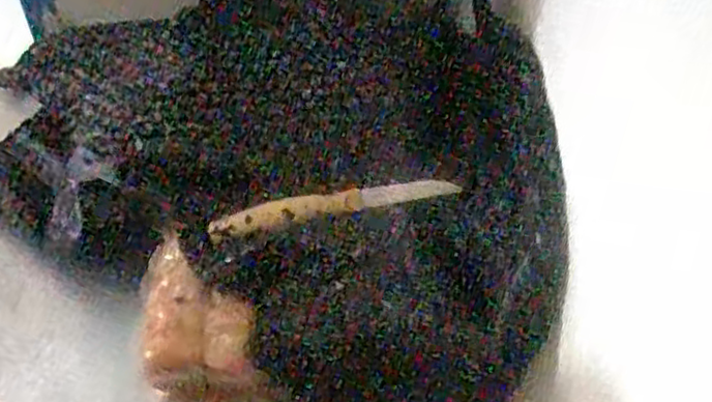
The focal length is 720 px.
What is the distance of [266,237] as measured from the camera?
443 mm

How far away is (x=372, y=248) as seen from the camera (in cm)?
45.0

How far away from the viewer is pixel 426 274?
1.509ft

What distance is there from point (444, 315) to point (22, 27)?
6.130ft

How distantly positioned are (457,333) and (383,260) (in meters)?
0.07

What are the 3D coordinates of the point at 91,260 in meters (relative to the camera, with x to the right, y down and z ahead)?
(-0.209, 0.047, 0.569)

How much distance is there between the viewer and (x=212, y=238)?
0.44 m

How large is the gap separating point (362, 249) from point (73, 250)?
0.26 meters

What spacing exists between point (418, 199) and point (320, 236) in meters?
0.07

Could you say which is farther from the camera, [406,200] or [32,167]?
[32,167]

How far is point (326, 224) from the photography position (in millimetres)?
447

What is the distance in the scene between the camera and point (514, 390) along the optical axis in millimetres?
469

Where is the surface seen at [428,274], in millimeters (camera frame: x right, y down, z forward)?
(47, 47, 459)

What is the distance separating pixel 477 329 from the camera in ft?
1.53

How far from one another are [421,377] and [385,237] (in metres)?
0.10

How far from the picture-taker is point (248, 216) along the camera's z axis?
1.455 feet

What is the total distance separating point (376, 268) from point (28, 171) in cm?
29.3

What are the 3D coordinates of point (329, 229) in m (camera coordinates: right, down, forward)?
(-0.016, 0.018, 0.447)

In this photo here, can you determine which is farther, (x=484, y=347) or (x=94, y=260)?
(x=94, y=260)

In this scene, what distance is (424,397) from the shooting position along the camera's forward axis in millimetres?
469

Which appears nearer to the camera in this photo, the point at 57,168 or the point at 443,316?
the point at 443,316
